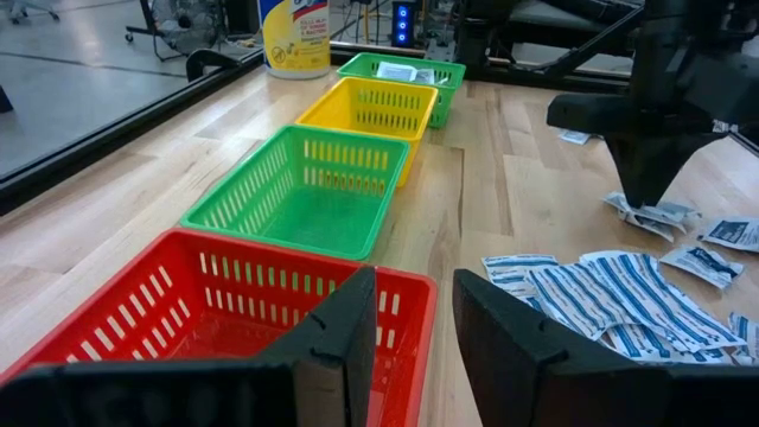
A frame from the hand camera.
Required end-effector translation to the red basket at 211,292? (Unit: inches) No need to be exact.
Answer: 5 in left, 3 in down, 5 in forward.
What is the depth value of the white printed packet at 691,259? (Unit: inches) No need to be exact.
Answer: 13 in.
How far is the green tray at 301,199 from where the picture was taken? (Unit: inches) No need to be exact.
Answer: 15 in.
For alignment with the white printed packet at 691,259, what lateral step should the arm take? (Unit: inches) No need to be exact.
Answer: 10 in right.
